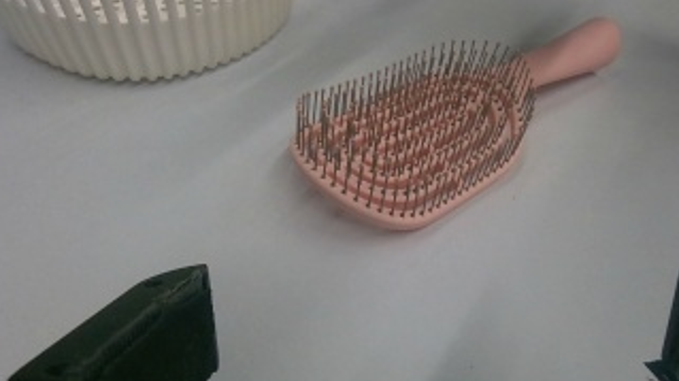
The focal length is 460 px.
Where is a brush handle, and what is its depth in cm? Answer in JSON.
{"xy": [582, 52], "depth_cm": 26.4}
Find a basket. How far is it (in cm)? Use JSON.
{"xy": [111, 37], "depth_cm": 19.6}
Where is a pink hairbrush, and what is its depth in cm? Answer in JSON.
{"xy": [409, 137], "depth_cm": 21.3}
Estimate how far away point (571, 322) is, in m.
0.18
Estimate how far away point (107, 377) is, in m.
0.06
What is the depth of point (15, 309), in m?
0.15
